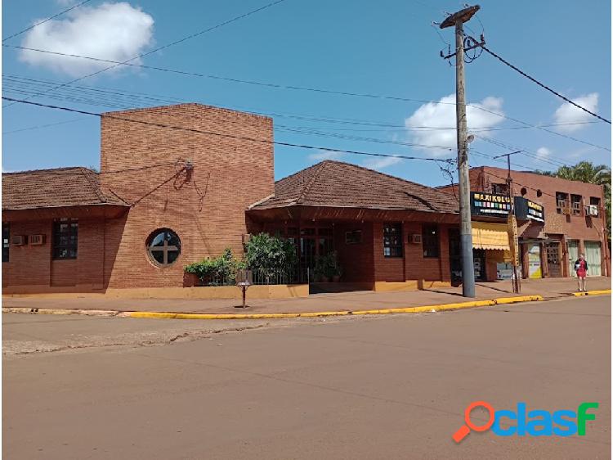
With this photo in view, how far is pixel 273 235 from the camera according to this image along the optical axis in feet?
68.3

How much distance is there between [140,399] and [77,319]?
945 centimetres

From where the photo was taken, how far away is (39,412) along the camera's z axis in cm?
520

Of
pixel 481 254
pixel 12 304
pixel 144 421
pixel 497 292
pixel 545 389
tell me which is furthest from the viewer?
pixel 481 254

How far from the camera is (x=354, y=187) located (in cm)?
2166

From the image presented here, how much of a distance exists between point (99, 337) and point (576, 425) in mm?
9084

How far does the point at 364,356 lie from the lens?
8.05 meters

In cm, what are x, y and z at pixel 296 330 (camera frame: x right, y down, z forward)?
(-23, 227, 1152)

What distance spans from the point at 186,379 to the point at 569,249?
33.8 meters

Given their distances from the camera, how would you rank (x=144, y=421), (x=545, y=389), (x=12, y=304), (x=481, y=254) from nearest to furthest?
1. (x=144, y=421)
2. (x=545, y=389)
3. (x=12, y=304)
4. (x=481, y=254)

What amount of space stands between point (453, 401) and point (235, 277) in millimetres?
13568

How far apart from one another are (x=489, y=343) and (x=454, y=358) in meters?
1.69

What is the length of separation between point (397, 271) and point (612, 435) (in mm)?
17076

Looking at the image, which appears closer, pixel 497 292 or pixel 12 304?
pixel 12 304

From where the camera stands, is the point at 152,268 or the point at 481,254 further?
the point at 481,254

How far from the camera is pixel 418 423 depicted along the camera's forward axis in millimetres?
4727

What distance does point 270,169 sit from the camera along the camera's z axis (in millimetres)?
21188

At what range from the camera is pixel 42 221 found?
67.0 ft

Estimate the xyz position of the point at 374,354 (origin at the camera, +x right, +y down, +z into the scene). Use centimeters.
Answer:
(111, 201, 825)

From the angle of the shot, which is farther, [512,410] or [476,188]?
[476,188]

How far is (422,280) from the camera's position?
22.0m

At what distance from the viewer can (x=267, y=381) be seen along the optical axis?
6.45 m

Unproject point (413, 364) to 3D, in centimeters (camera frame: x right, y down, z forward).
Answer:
(155, 195, 736)
